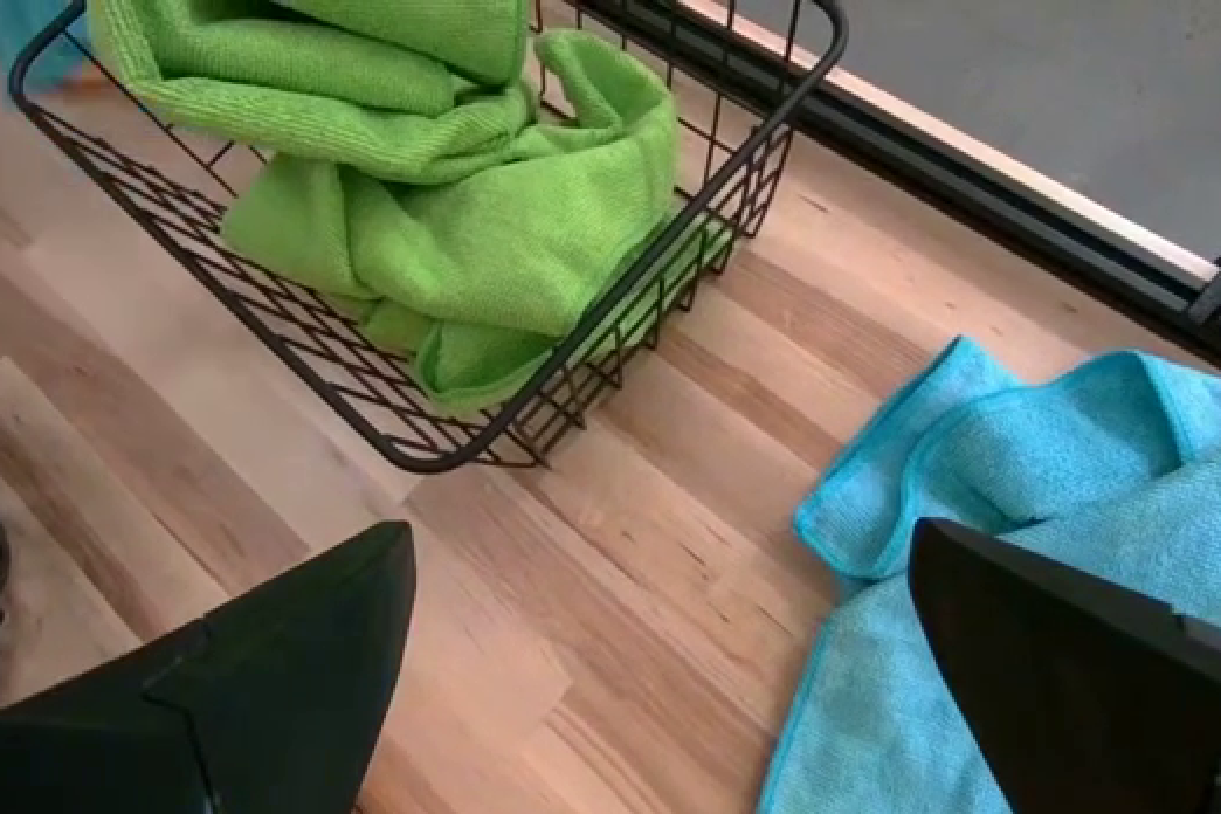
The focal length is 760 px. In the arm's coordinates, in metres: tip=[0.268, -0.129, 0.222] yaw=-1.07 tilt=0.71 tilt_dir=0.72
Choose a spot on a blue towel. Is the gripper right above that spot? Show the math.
Blue towel: pixel (1135, 466)
Spot straight below the gripper: (723, 639)
Offset right in the picture ≈ 0.160 m
Offset up in the picture ≈ 0.062 m
Picture right, in the arm's axes = (cos(yaw), sin(yaw)) = (cos(-1.07), sin(-1.07)) = (0.480, -0.877)
Picture up, in the arm's axes = (-sin(yaw), cos(yaw)) = (0.877, 0.480)
Move = offset right · picture right + offset up · picture up = 0.160 · (0.480, -0.877) + 0.062 · (0.877, 0.480) = (0.131, -0.111) m
Goal = tip + move = (0.268, -0.129) + (0.131, -0.111) = (0.399, -0.240) m
Length of the move = √(0.131² + (-0.111)²) = 0.172 m
Lined up (within 0.02 m)? 0.172 ≥ 0.02, so no
